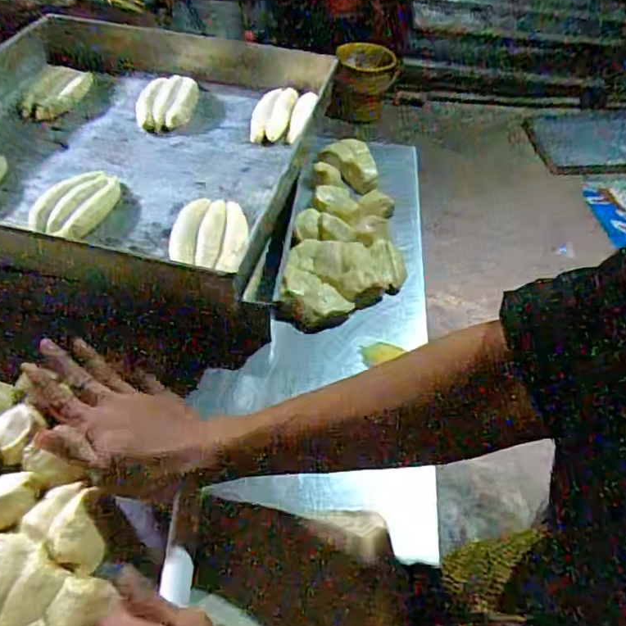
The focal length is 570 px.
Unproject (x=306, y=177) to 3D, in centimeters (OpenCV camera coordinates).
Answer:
(-1.0, -17.9, 74.5)

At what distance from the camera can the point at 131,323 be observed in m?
0.544

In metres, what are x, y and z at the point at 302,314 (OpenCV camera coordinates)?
(-0.011, 0.001, 0.605)

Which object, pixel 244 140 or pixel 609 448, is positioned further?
pixel 244 140

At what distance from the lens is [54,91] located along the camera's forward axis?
30.40 inches

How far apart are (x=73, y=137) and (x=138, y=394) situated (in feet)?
1.348

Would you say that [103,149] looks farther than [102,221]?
Yes

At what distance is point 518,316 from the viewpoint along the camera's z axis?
0.350 meters

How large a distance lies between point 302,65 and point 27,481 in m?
0.653

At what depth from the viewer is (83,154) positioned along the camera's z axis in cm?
70.2

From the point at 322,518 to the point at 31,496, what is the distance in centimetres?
23.8

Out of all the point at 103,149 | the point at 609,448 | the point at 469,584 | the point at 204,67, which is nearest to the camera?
the point at 609,448

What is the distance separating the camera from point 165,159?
69.6 centimetres

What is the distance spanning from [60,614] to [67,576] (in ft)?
0.083

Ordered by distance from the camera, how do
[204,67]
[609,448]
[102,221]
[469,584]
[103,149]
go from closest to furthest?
[609,448] → [469,584] → [102,221] → [103,149] → [204,67]

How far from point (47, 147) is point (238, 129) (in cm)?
24.3

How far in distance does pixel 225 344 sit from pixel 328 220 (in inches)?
8.18

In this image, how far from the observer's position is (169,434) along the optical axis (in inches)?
16.98

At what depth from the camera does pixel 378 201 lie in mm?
728

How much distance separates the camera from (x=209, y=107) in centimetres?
77.6

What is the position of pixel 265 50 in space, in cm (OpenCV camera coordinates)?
(-6.8, -37.1, 79.3)

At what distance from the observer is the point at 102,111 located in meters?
0.757

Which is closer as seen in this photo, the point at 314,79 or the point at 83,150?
the point at 83,150
